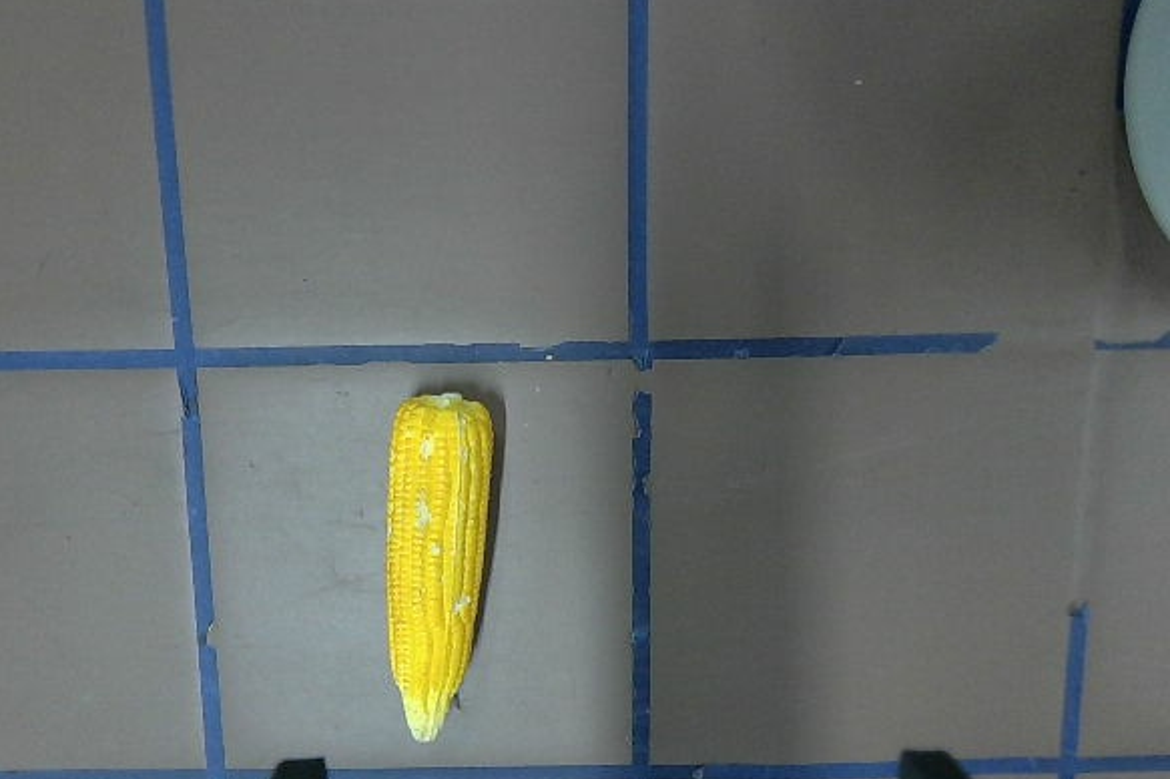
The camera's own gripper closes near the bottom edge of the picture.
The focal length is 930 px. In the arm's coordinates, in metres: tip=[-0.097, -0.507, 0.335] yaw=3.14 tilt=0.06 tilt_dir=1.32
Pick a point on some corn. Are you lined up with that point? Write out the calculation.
Corn: pixel (440, 448)
Where the gripper would land: (565, 448)
Error right in the picture ≈ -0.062 m
Error up in the picture ≈ 0.008 m
Picture right, in the arm's axes = (cos(yaw), sin(yaw)) = (cos(3.14), sin(3.14)) = (-1.000, 0.002)
Picture up, in the arm's axes = (-sin(yaw), cos(yaw)) = (-0.002, -1.000)
Move = error right × picture right + error up × picture up = -0.062 × (-1.000, 0.002) + 0.008 × (-0.002, -1.000) = (0.062, -0.008) m
New position = tip + move = (-0.097, -0.507) + (0.062, -0.008) = (-0.035, -0.515) m
Length of the move = √(0.062² + (-0.008)²) = 0.063 m
Lined up (within 0.02 m)? 0.063 ≥ 0.02, so no
